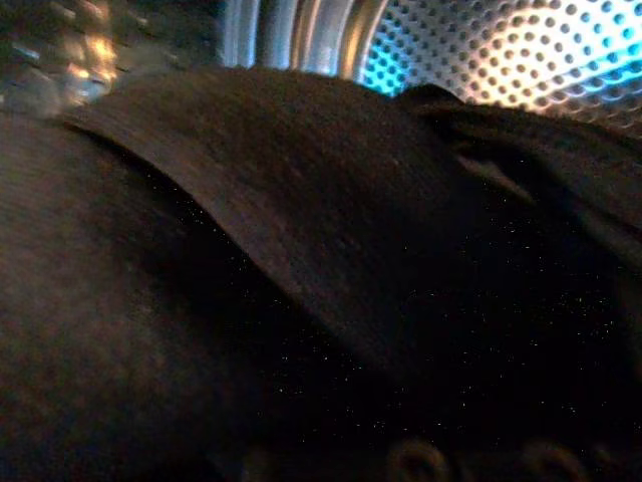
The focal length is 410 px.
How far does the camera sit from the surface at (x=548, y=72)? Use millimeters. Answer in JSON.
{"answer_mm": 360}

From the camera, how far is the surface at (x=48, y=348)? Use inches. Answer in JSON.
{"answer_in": 2.4}

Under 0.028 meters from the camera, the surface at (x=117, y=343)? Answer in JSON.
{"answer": false}

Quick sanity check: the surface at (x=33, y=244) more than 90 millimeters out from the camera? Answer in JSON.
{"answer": false}

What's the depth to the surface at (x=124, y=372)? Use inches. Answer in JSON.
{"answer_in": 2.4}

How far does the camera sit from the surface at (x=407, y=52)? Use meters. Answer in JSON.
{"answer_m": 0.422}

